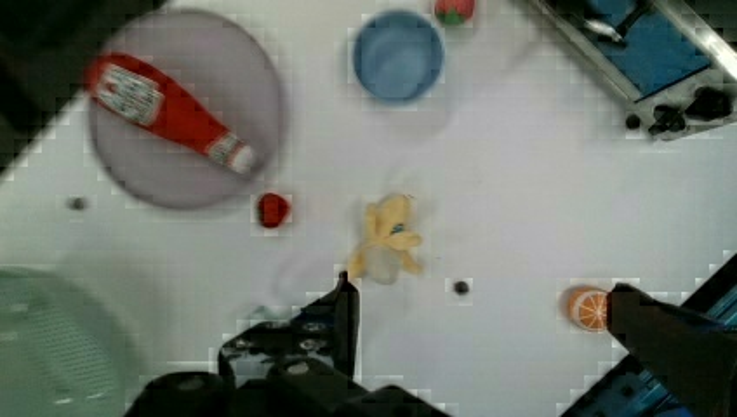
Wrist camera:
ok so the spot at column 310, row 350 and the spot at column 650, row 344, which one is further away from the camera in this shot I think the spot at column 650, row 344.
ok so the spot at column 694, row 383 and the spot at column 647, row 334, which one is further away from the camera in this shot I think the spot at column 647, row 334.
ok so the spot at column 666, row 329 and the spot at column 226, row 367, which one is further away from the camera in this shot I think the spot at column 666, row 329.
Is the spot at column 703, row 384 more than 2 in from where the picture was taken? Yes
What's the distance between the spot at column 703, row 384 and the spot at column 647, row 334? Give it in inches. That's roughly 1.0 in.
